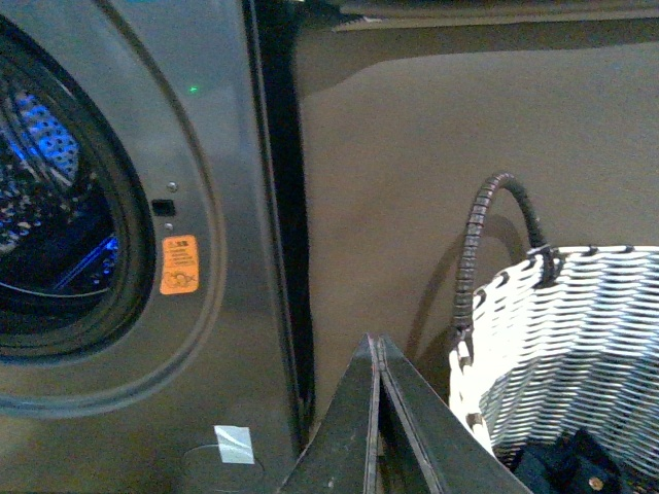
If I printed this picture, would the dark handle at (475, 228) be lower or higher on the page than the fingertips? higher
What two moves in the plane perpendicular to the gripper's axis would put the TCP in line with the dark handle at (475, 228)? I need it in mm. right 68, down 28
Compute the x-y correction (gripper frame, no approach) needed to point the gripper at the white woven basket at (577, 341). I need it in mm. right 194, down 160
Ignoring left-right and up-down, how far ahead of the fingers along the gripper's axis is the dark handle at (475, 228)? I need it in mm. 117
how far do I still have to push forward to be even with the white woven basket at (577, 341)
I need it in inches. 6.9
